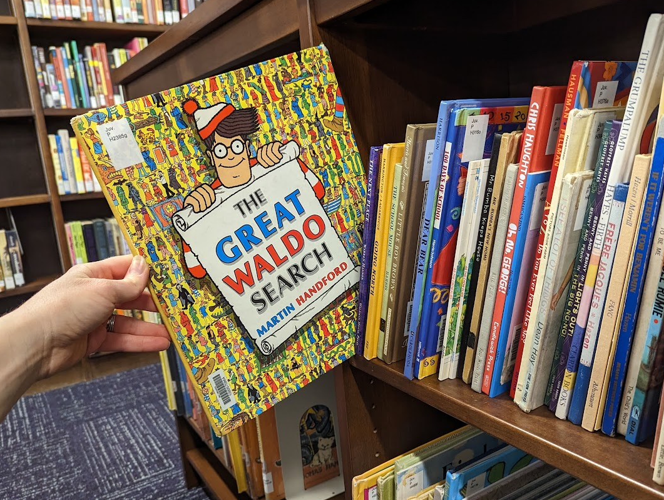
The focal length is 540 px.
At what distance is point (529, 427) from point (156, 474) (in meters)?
1.64

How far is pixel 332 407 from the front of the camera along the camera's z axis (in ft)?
4.05

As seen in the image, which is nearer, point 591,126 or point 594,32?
point 591,126

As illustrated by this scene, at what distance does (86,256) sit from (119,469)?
4.23ft

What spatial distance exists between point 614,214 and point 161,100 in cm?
51

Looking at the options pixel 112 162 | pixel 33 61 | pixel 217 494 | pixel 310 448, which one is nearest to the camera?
pixel 112 162

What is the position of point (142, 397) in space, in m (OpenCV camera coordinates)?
(-0.85, 0.66, 2.43)

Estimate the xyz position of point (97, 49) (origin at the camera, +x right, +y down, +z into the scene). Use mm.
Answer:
(-1157, -990, 2758)

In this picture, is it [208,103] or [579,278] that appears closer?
[579,278]

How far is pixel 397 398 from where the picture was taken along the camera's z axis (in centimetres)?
84

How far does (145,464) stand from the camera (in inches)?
74.6

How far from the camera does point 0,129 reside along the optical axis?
276 centimetres

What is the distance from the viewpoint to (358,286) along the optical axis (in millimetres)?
759

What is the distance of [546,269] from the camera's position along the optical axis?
1.71 ft

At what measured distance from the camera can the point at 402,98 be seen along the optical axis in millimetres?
773

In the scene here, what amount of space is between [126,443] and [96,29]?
1942 mm

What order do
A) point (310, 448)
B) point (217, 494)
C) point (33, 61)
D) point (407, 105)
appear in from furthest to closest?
point (33, 61) → point (217, 494) → point (310, 448) → point (407, 105)

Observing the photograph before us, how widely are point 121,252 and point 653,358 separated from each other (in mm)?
2786

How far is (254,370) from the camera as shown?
72cm

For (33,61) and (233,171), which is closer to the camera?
(233,171)

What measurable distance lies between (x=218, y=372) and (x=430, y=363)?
27cm

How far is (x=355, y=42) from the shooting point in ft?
2.39

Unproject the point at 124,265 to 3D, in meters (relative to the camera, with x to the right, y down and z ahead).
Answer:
(-0.34, 0.03, 0.91)
